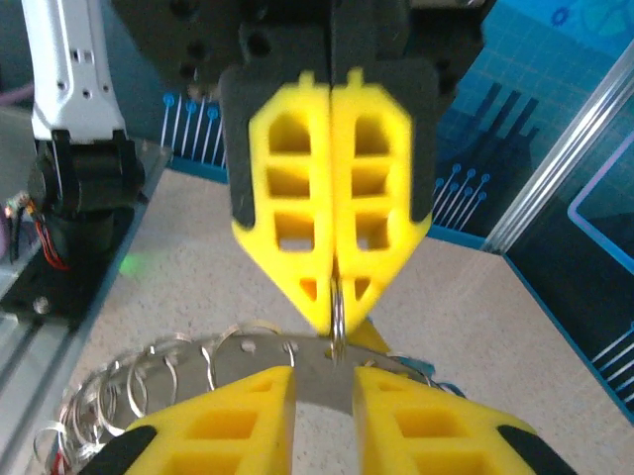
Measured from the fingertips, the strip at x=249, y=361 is 1 in away.
